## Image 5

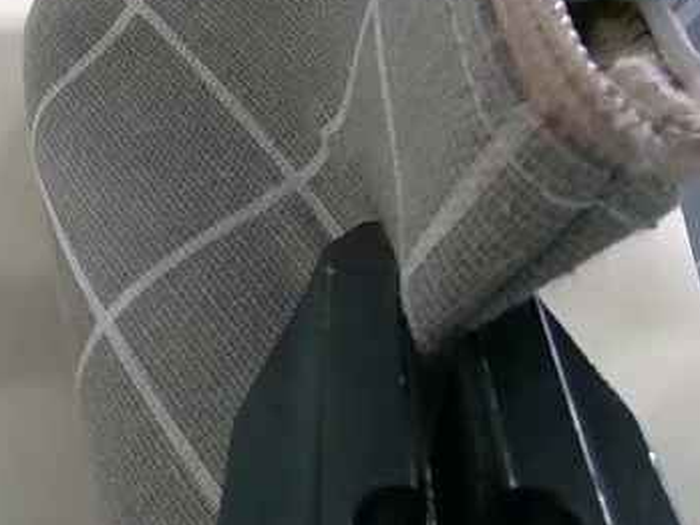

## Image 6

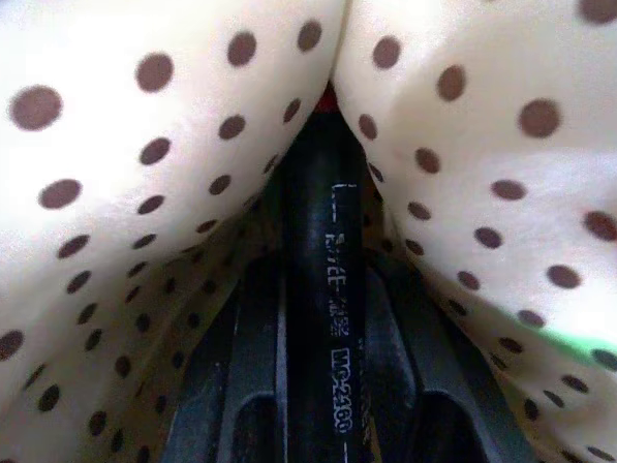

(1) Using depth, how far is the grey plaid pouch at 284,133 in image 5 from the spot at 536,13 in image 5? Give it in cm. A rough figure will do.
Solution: 6 cm
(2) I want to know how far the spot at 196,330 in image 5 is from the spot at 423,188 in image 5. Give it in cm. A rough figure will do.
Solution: 5 cm
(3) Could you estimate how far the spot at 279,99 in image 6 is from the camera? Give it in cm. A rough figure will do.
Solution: 6 cm
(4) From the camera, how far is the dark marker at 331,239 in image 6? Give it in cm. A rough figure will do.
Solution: 8 cm
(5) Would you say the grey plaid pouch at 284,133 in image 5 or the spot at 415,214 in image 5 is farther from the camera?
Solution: the grey plaid pouch at 284,133 in image 5
